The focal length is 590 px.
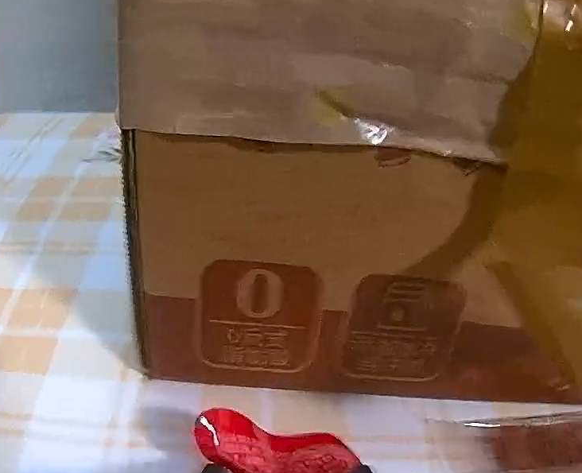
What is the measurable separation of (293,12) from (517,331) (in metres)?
0.118

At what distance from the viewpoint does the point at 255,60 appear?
0.442ft

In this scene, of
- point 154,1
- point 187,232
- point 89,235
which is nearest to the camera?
point 154,1

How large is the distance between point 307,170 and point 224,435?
0.233ft

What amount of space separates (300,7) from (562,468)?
0.163 meters

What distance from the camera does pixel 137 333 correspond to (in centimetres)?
18.2

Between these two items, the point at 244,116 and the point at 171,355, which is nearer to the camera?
the point at 244,116

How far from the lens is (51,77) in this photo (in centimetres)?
106.7

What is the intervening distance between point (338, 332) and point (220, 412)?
46 mm

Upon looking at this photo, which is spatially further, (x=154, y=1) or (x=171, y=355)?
(x=171, y=355)

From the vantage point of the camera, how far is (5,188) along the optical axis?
29.5 centimetres

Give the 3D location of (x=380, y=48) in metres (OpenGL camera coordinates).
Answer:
(0.020, 0.044, -0.132)

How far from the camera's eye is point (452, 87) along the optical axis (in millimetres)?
137

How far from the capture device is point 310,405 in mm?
190

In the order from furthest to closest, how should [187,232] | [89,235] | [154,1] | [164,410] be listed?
[89,235] > [164,410] > [187,232] > [154,1]

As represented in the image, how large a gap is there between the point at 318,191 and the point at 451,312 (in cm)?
5.8

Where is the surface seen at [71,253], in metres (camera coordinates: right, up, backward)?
(-0.096, -0.005, -0.250)

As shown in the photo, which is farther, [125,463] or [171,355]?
[171,355]

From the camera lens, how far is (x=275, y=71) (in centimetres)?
13.6

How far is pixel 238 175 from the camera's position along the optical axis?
15.1cm

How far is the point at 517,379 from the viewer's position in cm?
19.1

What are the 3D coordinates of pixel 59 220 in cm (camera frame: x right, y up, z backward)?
(-11.1, 1.0, -27.1)

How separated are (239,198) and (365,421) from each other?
3.39 inches
